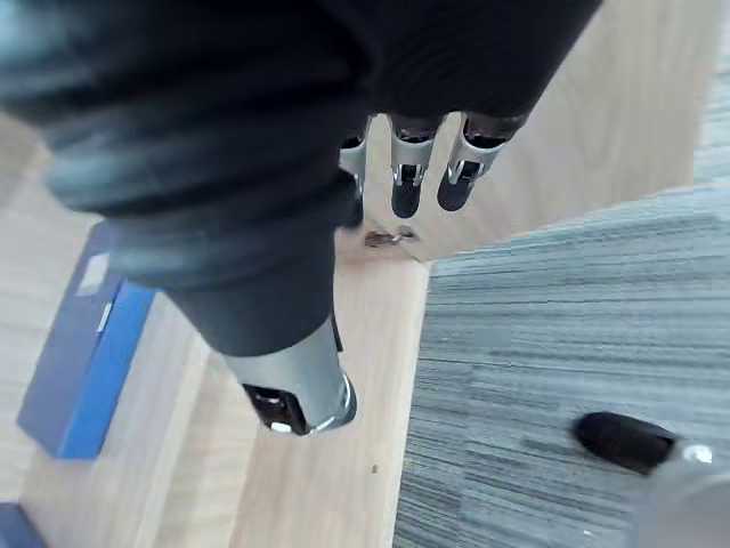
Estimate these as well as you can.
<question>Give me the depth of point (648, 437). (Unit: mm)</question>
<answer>467 millimeters or so.</answer>
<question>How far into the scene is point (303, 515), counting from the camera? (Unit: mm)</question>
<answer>I'd say 662 millimeters.</answer>
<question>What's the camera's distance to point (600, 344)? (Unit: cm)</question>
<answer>Somewhere near 54.7 centimeters.</answer>
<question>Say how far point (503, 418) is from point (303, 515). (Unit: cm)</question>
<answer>It comes to 42.1 centimeters.</answer>
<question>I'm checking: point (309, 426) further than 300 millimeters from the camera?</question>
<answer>No.</answer>
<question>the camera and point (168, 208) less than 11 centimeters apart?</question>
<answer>Yes.</answer>
